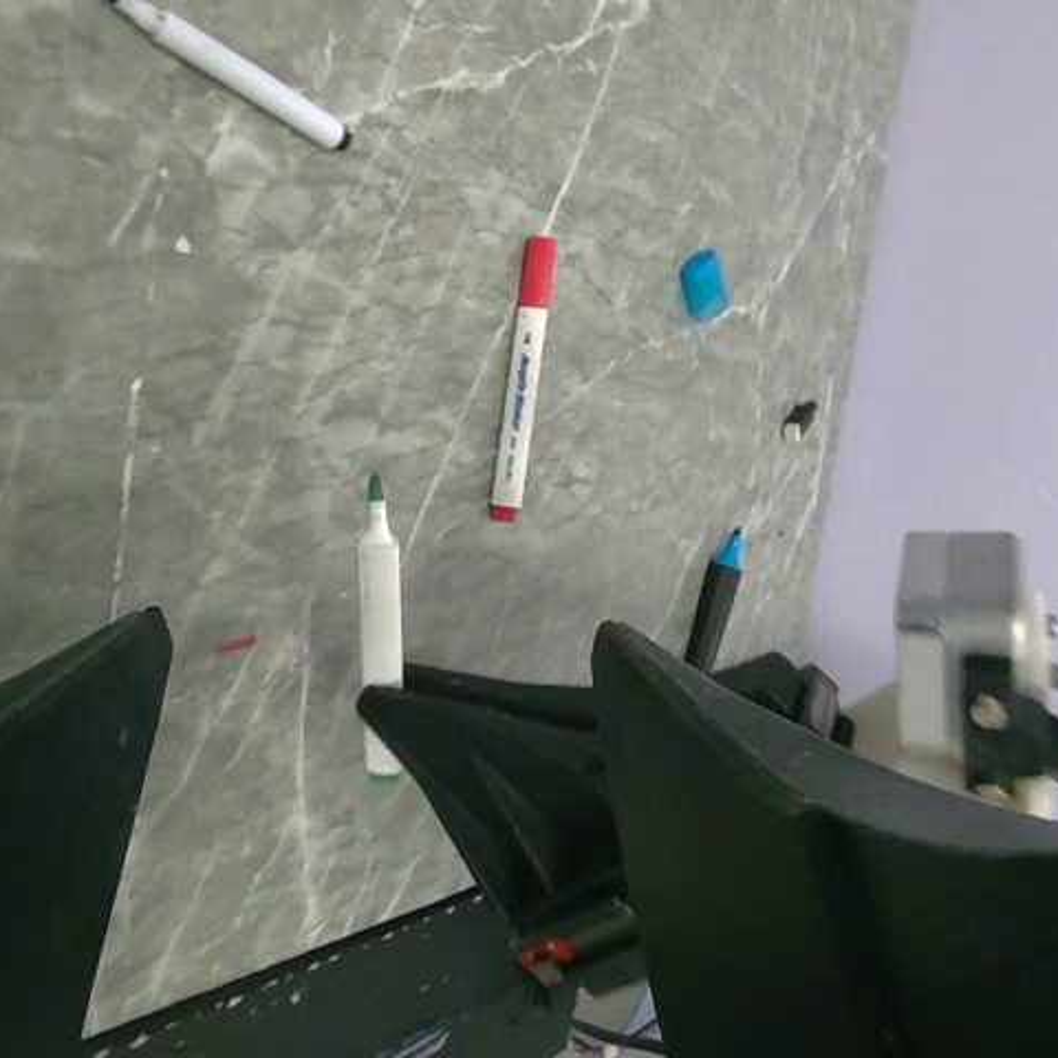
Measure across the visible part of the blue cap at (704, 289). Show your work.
Physical span ≈ 3.6 cm
Edge pixels: (693, 255), (714, 318)
Apparent span = √((714 - 693)² + (318 - 255)²) = 66 px
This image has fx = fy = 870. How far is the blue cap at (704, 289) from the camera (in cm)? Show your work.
Depth = focal length · physical span / apparent span = 870 · 3.6 / 66 = 47.5 cm
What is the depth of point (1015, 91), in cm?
65.2
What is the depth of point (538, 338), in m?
0.370
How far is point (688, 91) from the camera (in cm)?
44.5
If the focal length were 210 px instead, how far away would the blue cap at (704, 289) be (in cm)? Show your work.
Depth = focal length · physical span / apparent span = 210 · 3.6 / 66 = 11.5 cm
